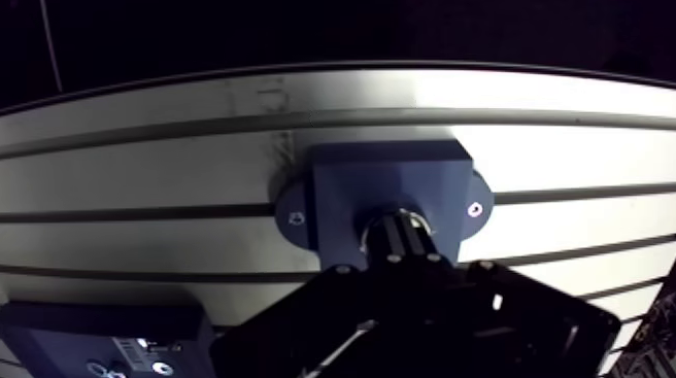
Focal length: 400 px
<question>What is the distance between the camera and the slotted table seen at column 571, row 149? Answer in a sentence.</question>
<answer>From the lens, the slotted table seen at column 571, row 149 is about 20 cm away.</answer>
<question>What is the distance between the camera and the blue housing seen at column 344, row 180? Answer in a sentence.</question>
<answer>From the lens, the blue housing seen at column 344, row 180 is about 18 cm away.</answer>
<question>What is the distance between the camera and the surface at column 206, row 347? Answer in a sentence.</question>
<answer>From the lens, the surface at column 206, row 347 is about 24 cm away.</answer>
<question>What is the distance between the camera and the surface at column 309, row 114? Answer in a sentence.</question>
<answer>From the lens, the surface at column 309, row 114 is about 19 cm away.</answer>
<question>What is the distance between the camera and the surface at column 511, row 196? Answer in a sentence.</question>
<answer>From the lens, the surface at column 511, row 196 is about 22 cm away.</answer>
